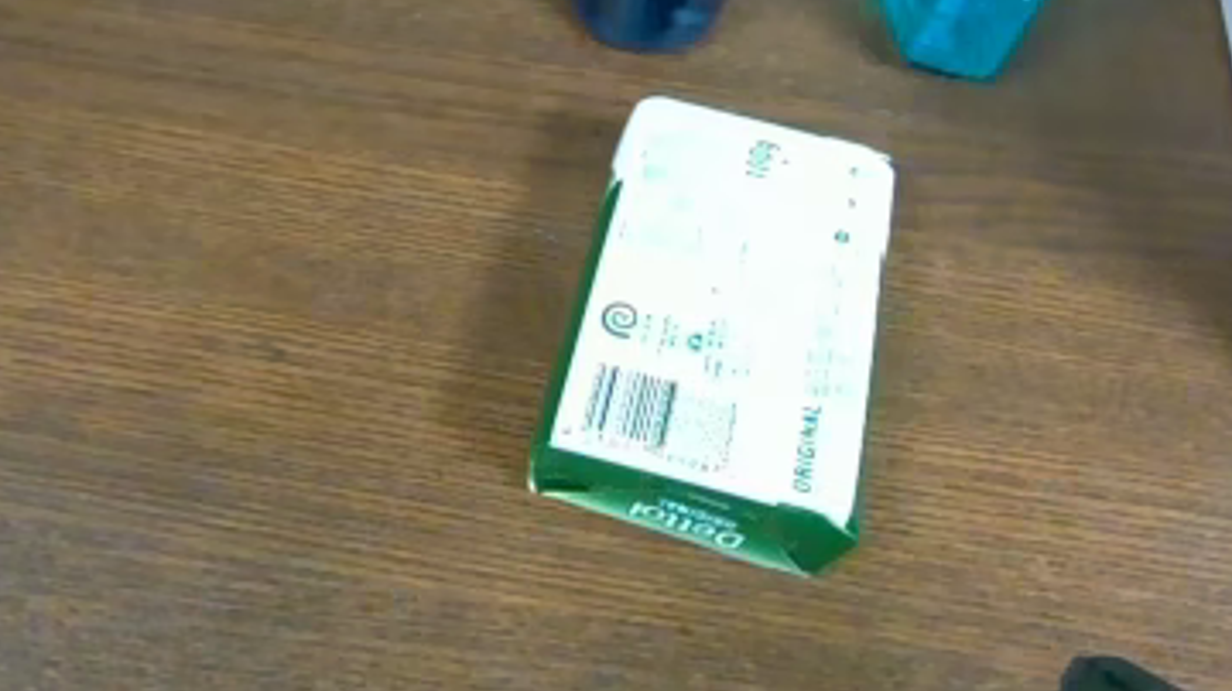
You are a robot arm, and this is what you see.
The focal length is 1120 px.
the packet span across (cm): 5.4
